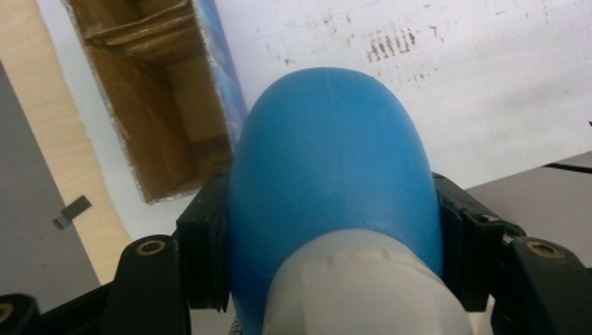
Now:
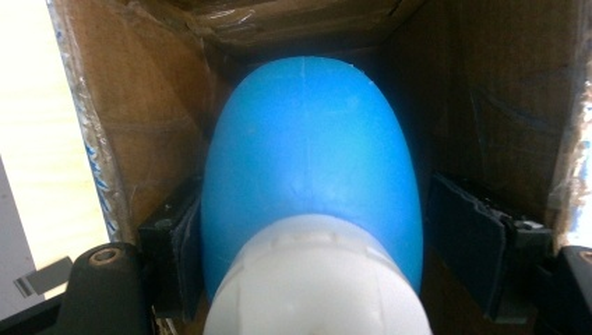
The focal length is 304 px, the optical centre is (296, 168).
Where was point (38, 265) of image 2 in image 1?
[66, 203]
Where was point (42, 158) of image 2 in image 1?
[61, 138]
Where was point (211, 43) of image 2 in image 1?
[135, 58]
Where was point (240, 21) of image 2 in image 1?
[143, 48]
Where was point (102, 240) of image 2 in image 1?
[103, 181]
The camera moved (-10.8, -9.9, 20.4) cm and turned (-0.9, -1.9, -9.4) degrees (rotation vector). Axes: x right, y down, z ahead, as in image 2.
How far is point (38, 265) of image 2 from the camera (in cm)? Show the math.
In image 1: (66, 203)
Lens distortion: small
With the camera's turn undone = (66, 203) rotated by (0.9, 1.9, 9.4) degrees = (79, 161)
Parallax in y = 161 - 265 = -104 px
Pixels from centre = 161 - 168 = -7 px
Depth = (focal length * move down - pixels from centre * move ahead) / parallax = (304 * (-9.9) - (-7) * 20.4) / (-104) = (-3009.6 - (-142.8)) / (-104) = -2866.8 / (-104) = 27.6 cm
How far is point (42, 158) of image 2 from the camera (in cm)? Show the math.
In image 1: (61, 138)
Lens distortion: small
With the camera's turn undone = (61, 138) rotated by (0.9, 1.9, 9.4) degrees = (84, 98)
Parallax in y = 98 - 158 = -60 px
Pixels from centre = 98 - 168 = -70 px
Depth = (focal length * move down - pixels from centre * move ahead) / parallax = (304 * (-9.9) - (-70) * 20.4) / (-60) = (-3009.6 - (-1428)) / (-60) = -1581.6 / (-60) = 26.4 cm
